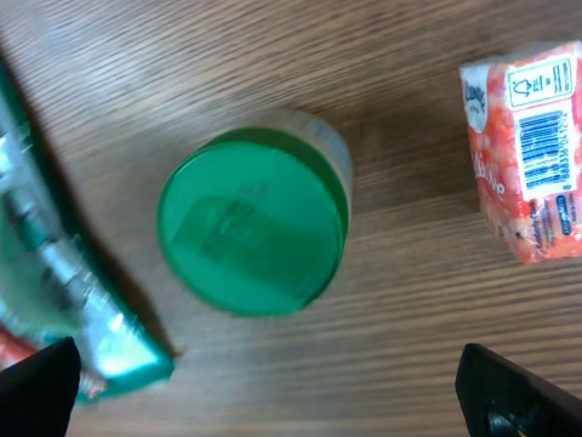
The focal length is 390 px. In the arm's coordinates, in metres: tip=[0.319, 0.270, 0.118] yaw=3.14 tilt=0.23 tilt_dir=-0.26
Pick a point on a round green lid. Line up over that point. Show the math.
Round green lid: pixel (254, 220)
Spot straight below the gripper: (295, 275)
Gap right in the image ≈ -0.015 m
Gap up in the image ≈ 0.019 m
Image right, in the arm's axes = (cos(yaw), sin(yaw)) = (cos(3.14), sin(3.14)) = (-1.000, 0.002)
Image up, in the arm's axes = (-sin(yaw), cos(yaw)) = (-0.002, -1.000)
Move = gap right × image right + gap up × image up = -0.015 × (-1.000, 0.002) + 0.019 × (-0.002, -1.000) = (0.015, -0.019) m
Target = tip + move = (0.319, 0.270) + (0.015, -0.019) = (0.334, 0.251) m
Length of the move = √(0.015² + (-0.019)²) = 0.024 m
Lined up before moving (within 0.02 m)? 0.024 ≥ 0.02, so no
